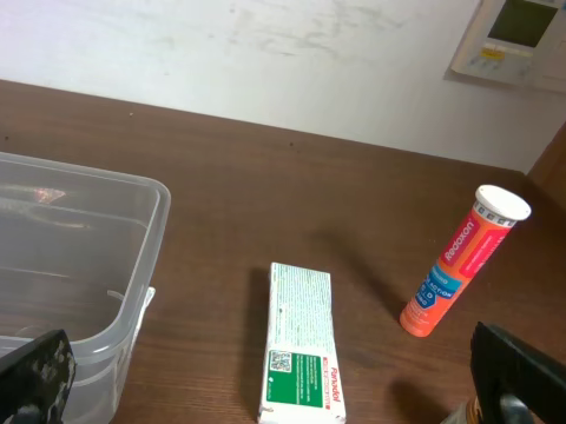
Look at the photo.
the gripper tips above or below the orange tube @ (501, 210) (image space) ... below
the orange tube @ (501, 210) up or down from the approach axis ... down
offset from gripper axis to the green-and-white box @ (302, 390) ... right 0.03 m, down 0.12 m
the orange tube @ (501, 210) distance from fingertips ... 0.22 m
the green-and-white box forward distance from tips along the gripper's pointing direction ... 0.09 m
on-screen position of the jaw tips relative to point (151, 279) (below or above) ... below
